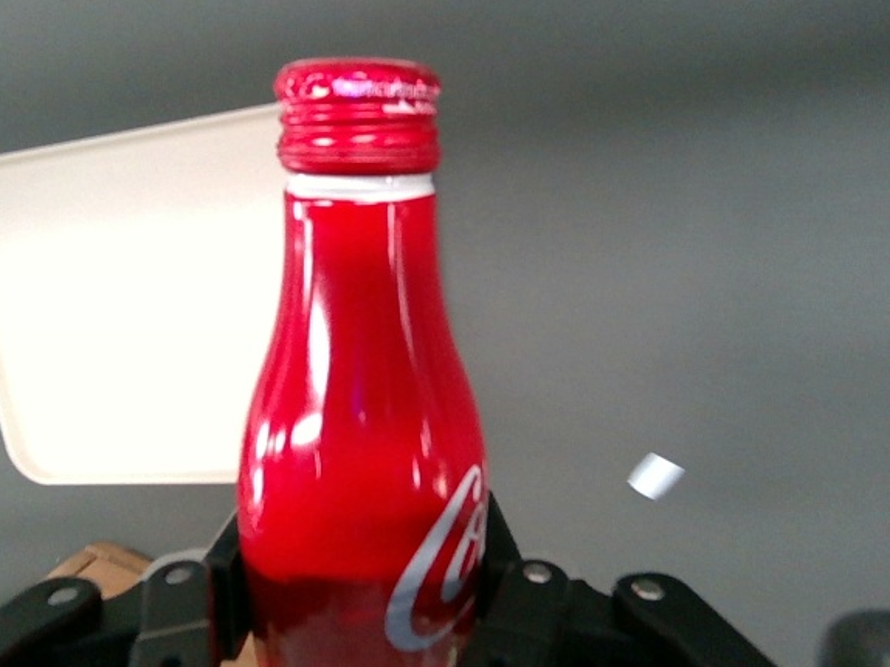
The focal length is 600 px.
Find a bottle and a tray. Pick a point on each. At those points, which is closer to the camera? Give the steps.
Bottle: pixel (360, 407), depth ≈ 9.8 cm
Tray: pixel (100, 314), depth ≈ 45.2 cm
Depths: 9.8 < 45.2
Closer: bottle
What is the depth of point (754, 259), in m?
0.351
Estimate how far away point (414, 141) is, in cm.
9.6
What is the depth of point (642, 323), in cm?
37.1
